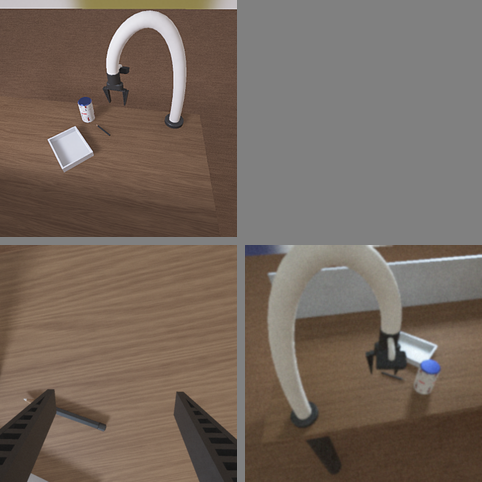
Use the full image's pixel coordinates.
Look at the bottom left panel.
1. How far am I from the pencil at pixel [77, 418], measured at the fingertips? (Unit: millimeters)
Approximately 148 mm
